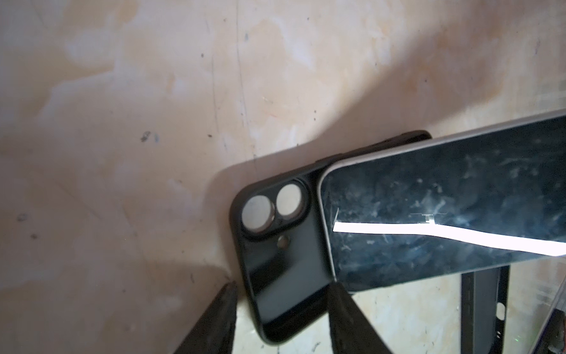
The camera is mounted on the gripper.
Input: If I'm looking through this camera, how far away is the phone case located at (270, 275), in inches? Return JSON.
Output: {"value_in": 4.2}
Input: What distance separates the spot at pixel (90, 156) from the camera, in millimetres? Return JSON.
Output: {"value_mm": 72}
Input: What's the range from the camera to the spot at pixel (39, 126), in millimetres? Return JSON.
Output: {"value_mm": 66}
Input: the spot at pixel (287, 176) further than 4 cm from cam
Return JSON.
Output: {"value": true}
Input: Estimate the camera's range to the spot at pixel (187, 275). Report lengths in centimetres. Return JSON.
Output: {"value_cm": 9.0}
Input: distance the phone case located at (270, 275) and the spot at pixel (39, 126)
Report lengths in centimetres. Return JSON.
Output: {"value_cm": 10.0}
